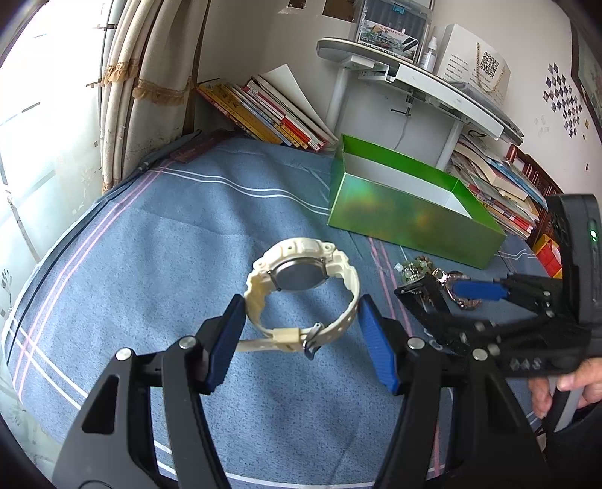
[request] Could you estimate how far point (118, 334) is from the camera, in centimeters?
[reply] about 12.4 cm
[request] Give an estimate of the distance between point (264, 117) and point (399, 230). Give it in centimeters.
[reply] about 34.9 cm
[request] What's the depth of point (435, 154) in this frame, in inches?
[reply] about 23.1 in
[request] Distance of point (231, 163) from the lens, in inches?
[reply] about 14.2 in
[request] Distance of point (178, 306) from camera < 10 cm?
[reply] no
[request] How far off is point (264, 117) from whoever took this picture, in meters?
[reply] about 0.428 m
